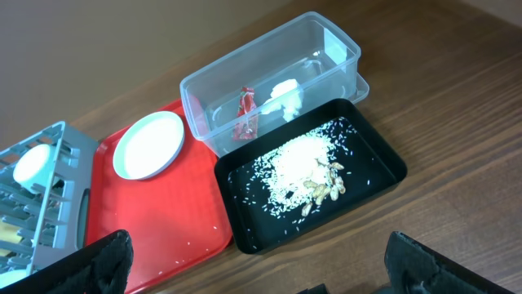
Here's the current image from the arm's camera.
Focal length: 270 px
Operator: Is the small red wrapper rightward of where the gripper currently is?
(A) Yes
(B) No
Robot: B
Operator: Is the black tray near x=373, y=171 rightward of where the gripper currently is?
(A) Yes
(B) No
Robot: A
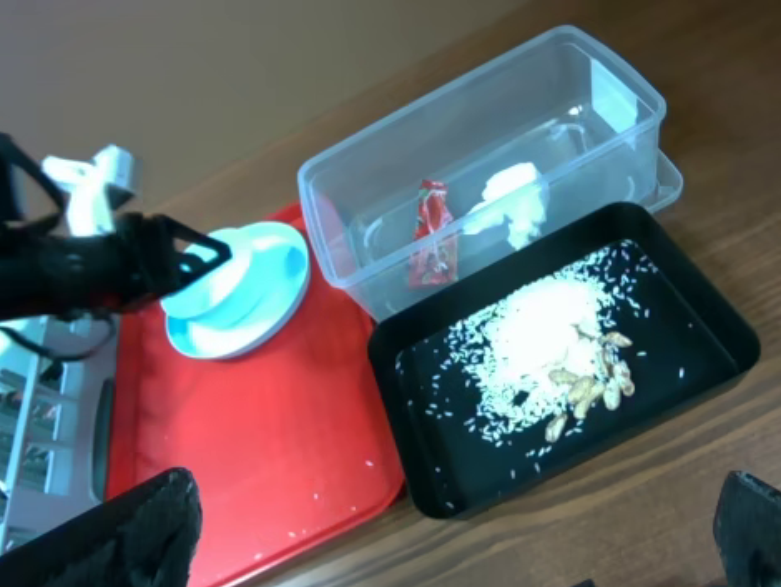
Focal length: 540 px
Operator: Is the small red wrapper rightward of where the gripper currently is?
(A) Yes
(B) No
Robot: B
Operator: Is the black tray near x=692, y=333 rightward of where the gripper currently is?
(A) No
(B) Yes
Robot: B
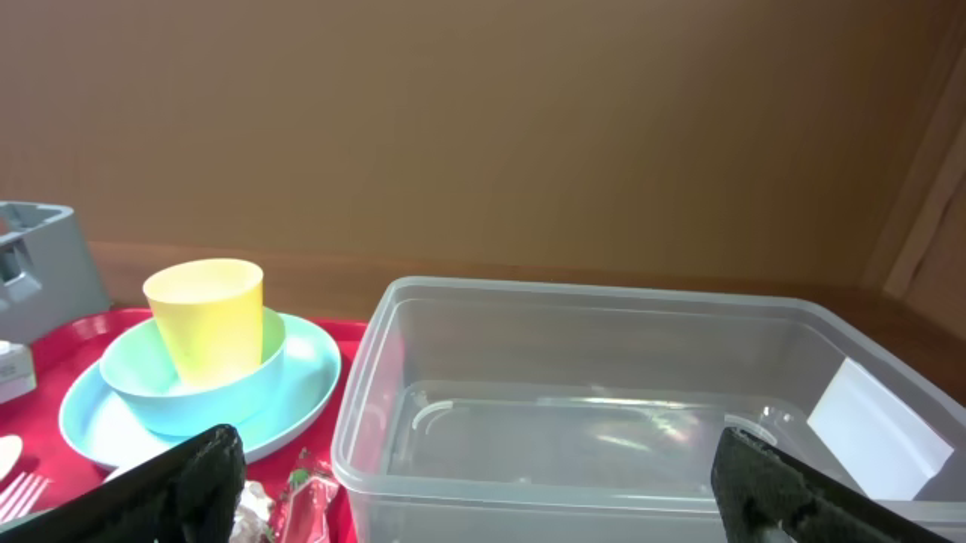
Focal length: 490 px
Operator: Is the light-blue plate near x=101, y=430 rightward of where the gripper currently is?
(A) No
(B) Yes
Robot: A
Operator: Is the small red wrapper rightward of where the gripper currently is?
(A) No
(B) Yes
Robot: A
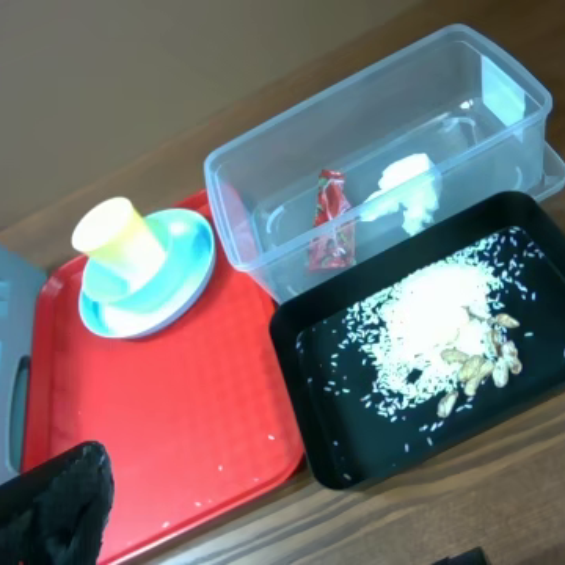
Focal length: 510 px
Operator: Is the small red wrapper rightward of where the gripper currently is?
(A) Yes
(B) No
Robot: B
